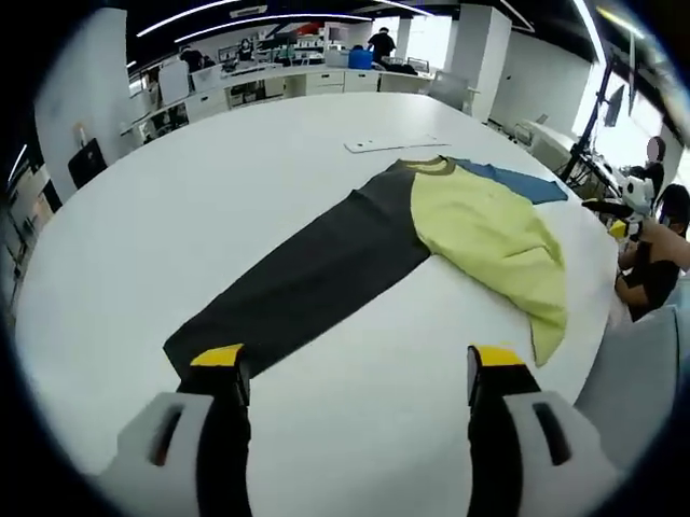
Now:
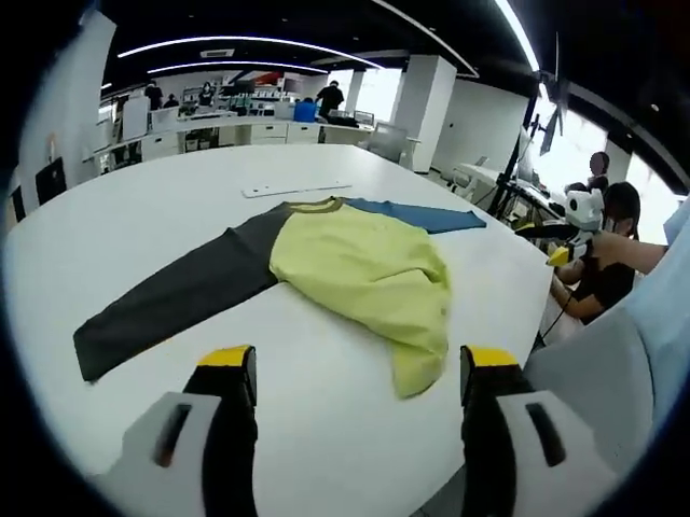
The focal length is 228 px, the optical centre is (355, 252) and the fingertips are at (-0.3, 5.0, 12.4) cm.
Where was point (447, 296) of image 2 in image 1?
[563, 275]
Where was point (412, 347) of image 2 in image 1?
[548, 322]
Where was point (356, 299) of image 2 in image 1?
[505, 276]
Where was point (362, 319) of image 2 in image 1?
[512, 295]
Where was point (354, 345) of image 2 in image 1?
[506, 319]
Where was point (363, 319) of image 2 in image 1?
[513, 295]
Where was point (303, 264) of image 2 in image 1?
[448, 235]
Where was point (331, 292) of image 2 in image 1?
[483, 267]
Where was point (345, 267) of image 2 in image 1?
[483, 240]
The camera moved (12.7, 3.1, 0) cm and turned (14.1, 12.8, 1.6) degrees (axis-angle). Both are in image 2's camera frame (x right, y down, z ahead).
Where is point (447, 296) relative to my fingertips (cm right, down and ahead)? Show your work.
Same point in image 1: (563, 275)
Lens distortion: too large to triangulate
Depth by eye ≈ 26.8 cm
Right of the camera ≈ 11.6 cm
Down from the camera ≈ 5.6 cm
From the fingertips = (right, down, depth) - fingertips = (11.6, 5.6, 26.8) - (-0.3, 5.0, 12.4) = (11.9, 0.6, 14.4) cm
Between the fingers? no
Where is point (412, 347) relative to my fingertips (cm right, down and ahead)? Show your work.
Same point in image 1: (548, 322)
Lens distortion: too large to triangulate
Depth by eye ≈ 20.9 cm
Right of the camera ≈ 5.7 cm
Down from the camera ≈ 9.6 cm
From the fingertips = (right, down, depth) - fingertips = (5.7, 9.6, 20.9) - (-0.3, 5.0, 12.4) = (6.0, 4.6, 8.5) cm
Between the fingers? no
